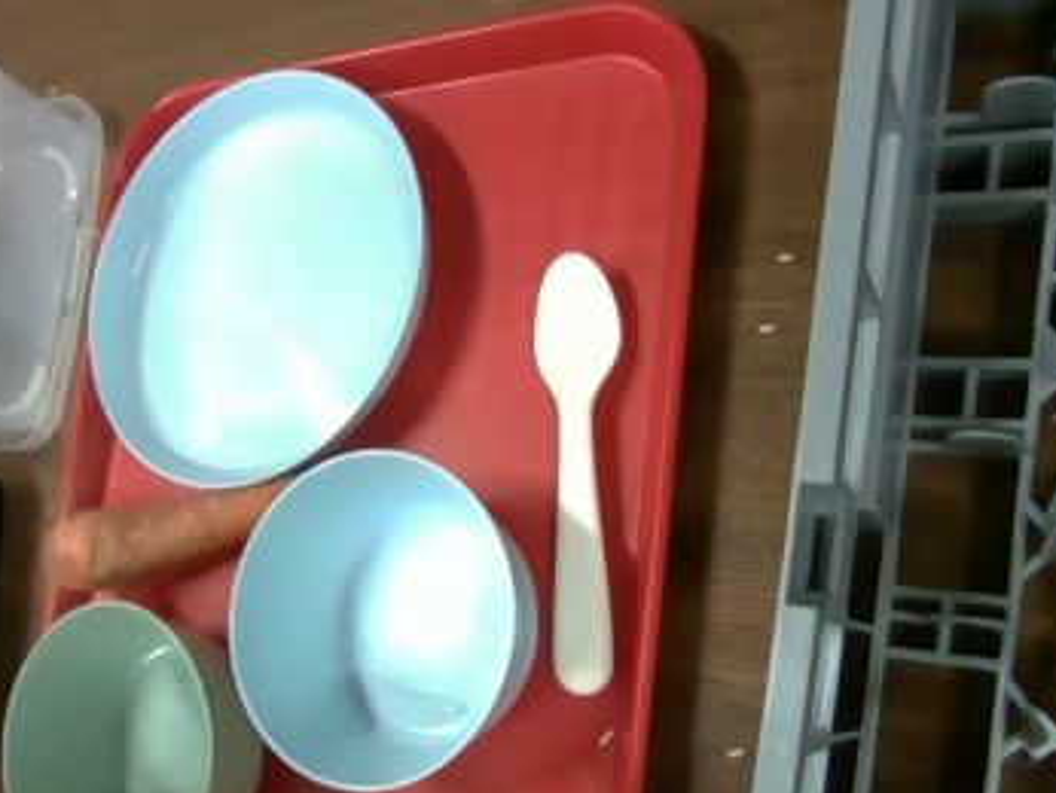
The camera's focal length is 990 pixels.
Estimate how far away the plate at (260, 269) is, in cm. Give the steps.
True size ≈ 18.4 cm
Opposite edges: (192, 482), (328, 77)
Size in pixels = sqrt((328 - 192)^2 + (482 - 77)^2) = 427 px
Distance from the camera = focal length * true size / size in pixels = 990 * 18.4 / 427 = 42.7 cm
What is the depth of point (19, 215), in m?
0.474
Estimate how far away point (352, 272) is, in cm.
42.0
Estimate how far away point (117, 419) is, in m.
0.450
